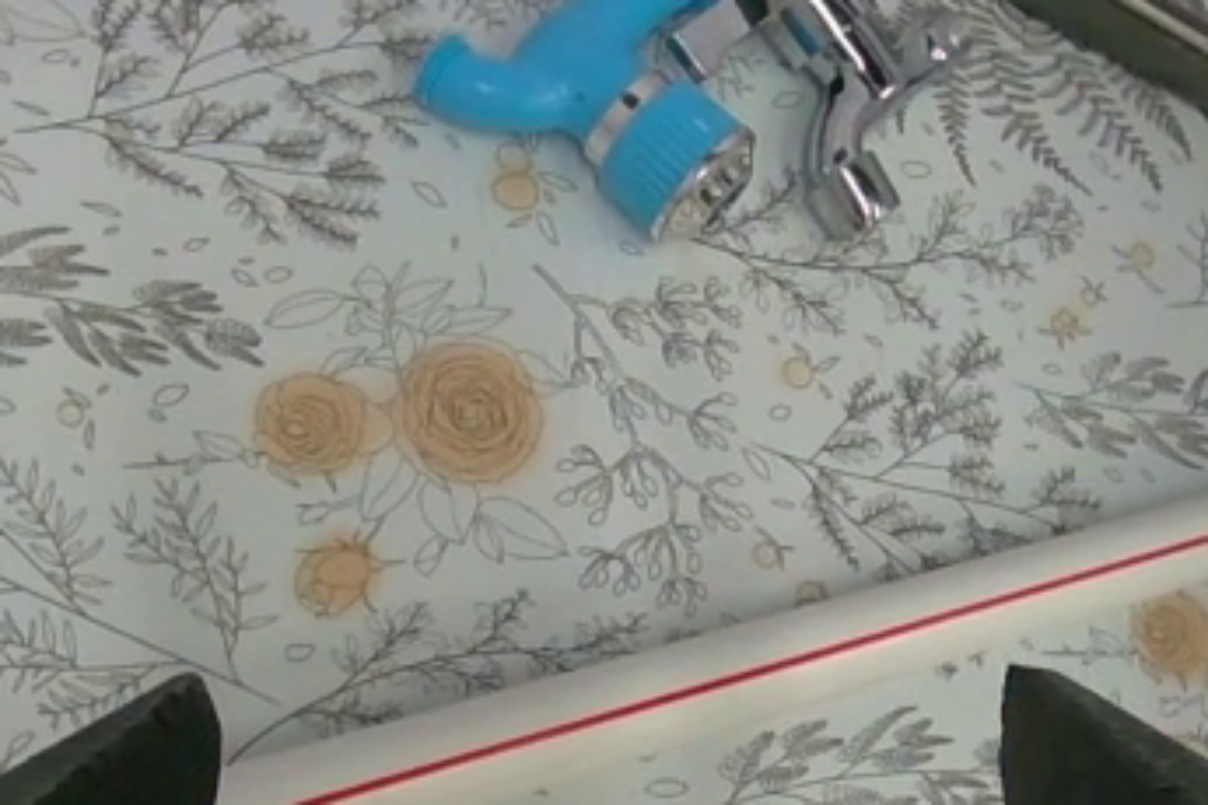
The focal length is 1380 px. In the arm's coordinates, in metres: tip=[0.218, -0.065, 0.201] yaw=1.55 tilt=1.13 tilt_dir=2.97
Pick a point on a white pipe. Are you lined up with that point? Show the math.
White pipe: at (302, 803)
Where the gripper would land if it went straight down: (386, 793)
Error right in the image ≈ -0.018 m
Error up in the image ≈ -0.002 m
Image right, in the arm's axes = (cos(yaw), sin(yaw)) = (cos(1.55), sin(1.55)) = (0.021, 1.000)
Image up, in the arm's axes = (-sin(yaw), cos(yaw)) = (-1.000, 0.021)
Move = error right * image right + error up * image up = -0.018 * (0.021, 1.000) + (-0.002) * (-1.000, 0.021) = (0.002, -0.018) m
Goal = tip + move = (0.218, -0.065) + (0.002, -0.018) = (0.220, -0.083) m
Length of the move = sqrt(0.002^2 + (-0.018)^2) = 0.018 m
Lined up (within 0.02 m)? 0.018 < 0.02, so yes
